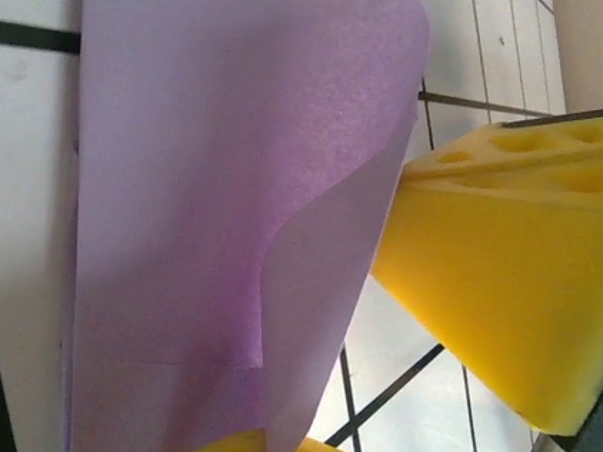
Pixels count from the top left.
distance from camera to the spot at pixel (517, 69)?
40.5 centimetres
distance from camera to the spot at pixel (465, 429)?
24.2 centimetres
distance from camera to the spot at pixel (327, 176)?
14.5 centimetres
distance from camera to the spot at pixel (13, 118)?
8.6 centimetres
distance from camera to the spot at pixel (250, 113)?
13.8 centimetres
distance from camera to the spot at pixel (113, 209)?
9.9 centimetres
